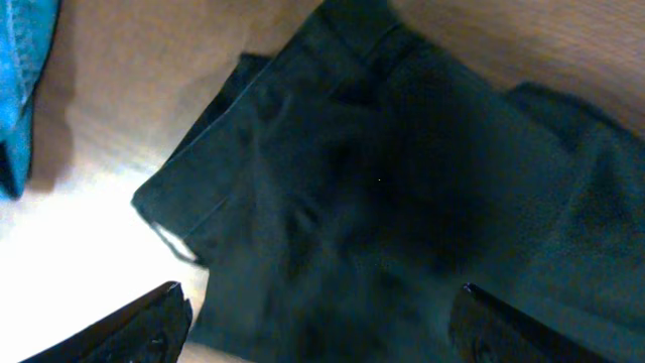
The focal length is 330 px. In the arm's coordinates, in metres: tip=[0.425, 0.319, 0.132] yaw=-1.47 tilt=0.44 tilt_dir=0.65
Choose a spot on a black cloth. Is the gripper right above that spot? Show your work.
Black cloth: pixel (370, 183)
Going straight down, the gripper lands at: (367, 219)
Error right in the picture ≈ 0.002 m
Error up in the picture ≈ 0.026 m
Picture right, in the arm's axes = (cos(yaw), sin(yaw)) = (cos(-1.47), sin(-1.47)) = (0.101, -0.995)
Picture up, in the arm's axes = (-sin(yaw), cos(yaw)) = (0.995, 0.101)
Move = error right × picture right + error up × picture up = 0.002 × (0.101, -0.995) + 0.026 × (0.995, 0.101) = (0.026, 0.001) m
Target = tip + move = (0.425, 0.319) + (0.026, 0.001) = (0.451, 0.320) m
Distance to move = √(0.026² + 0.001²) = 0.026 m
Lined up (within 0.02 m)? 0.026 ≥ 0.02, so no
